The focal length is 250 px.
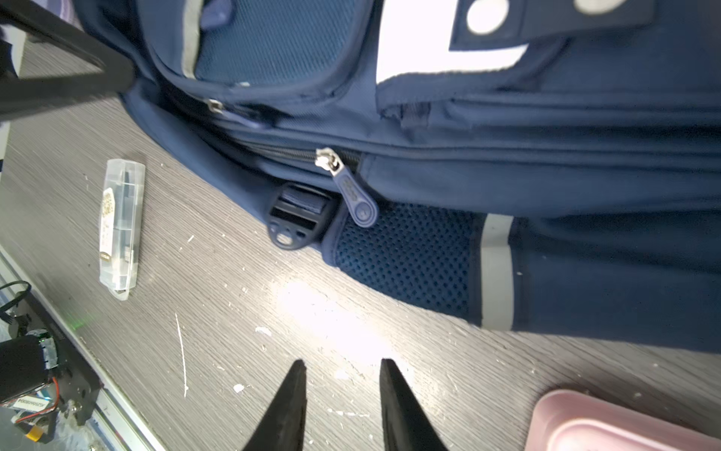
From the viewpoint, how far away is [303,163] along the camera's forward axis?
15.0 centimetres

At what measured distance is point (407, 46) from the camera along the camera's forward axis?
0.329ft

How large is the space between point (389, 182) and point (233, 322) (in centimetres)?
19.4

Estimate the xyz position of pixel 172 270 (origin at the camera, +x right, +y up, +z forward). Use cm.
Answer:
(-19.4, -4.3, 24.7)

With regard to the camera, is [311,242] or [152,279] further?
[152,279]

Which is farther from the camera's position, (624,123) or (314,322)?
(314,322)

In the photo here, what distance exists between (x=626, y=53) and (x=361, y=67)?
0.087 metres

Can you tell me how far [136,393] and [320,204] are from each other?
32.2cm

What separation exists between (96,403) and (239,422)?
226 mm

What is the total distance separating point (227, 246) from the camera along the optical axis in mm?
225

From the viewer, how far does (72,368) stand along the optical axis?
0.943 ft

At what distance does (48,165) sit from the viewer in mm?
318

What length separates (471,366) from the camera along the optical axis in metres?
0.166

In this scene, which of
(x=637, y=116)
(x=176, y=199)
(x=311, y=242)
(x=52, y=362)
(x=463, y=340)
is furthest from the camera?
(x=52, y=362)

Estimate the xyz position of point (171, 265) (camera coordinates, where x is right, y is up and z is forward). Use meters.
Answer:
(-0.194, -0.039, 0.248)

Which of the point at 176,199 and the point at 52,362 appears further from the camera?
the point at 52,362

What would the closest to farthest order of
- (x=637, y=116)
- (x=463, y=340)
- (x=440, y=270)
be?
(x=637, y=116) < (x=440, y=270) < (x=463, y=340)

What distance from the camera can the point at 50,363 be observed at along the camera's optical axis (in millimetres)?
288

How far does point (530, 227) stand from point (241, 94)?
15.6 centimetres

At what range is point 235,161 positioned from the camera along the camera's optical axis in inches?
6.47

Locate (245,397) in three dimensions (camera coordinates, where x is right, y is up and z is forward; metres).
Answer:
(-0.105, -0.145, 0.221)

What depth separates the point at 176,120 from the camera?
16.0 centimetres

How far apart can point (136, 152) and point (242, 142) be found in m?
0.197
